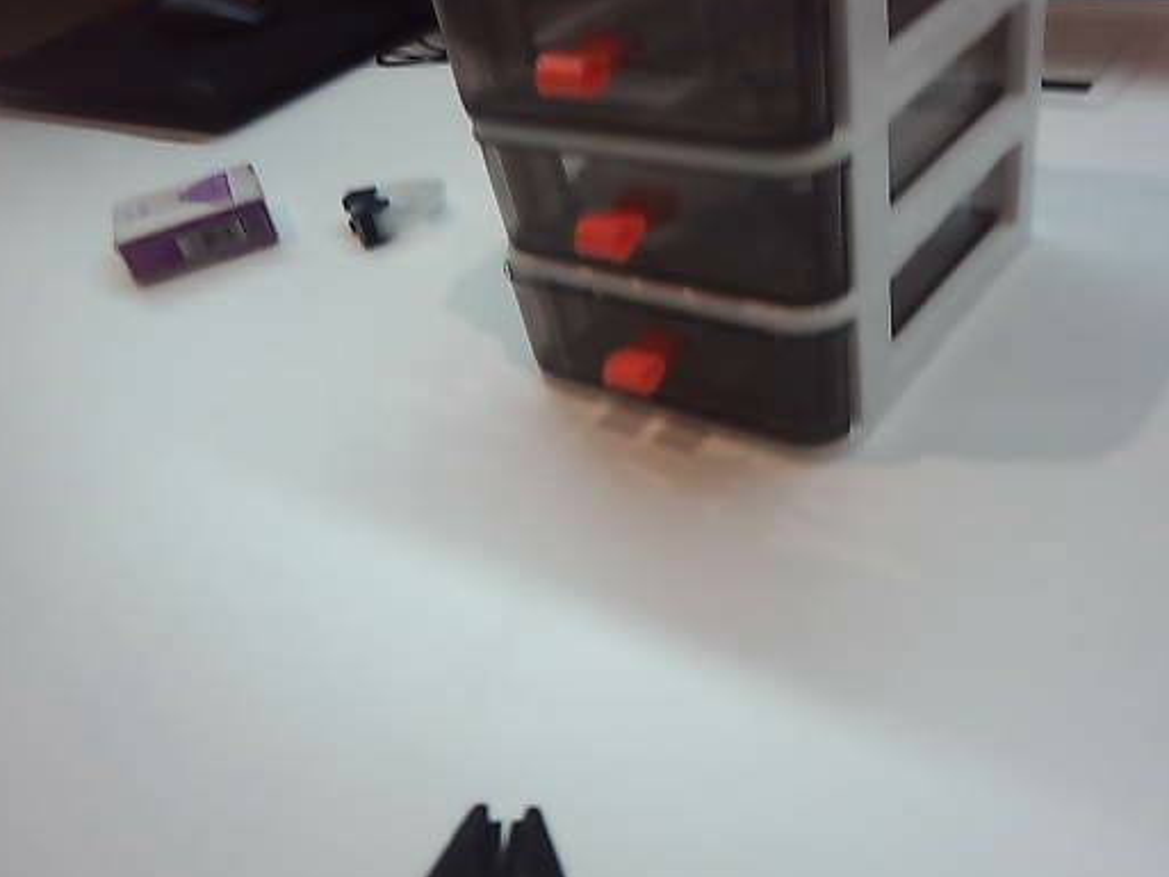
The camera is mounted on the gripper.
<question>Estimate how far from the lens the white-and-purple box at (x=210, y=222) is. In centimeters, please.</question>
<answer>about 51.3 centimeters</answer>
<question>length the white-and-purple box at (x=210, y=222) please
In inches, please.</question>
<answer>about 2.8 inches</answer>
